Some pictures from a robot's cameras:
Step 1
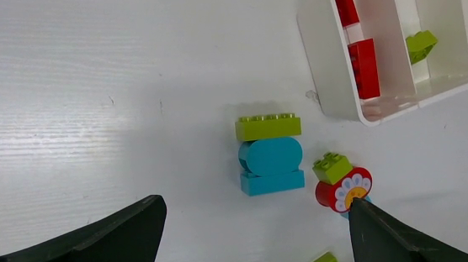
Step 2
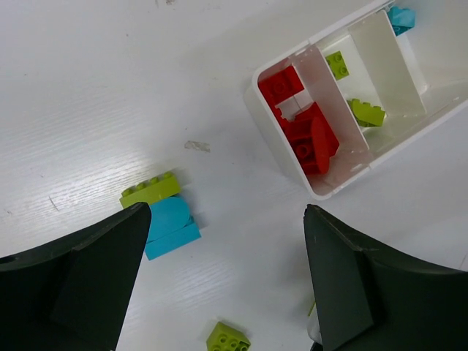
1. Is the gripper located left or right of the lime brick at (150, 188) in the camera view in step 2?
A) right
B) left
A) right
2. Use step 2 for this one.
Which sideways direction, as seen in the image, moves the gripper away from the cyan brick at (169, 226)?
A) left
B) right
B) right
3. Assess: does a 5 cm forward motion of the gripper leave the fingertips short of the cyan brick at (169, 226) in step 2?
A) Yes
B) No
A) Yes
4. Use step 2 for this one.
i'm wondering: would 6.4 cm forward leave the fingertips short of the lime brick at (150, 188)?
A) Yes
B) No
A) Yes
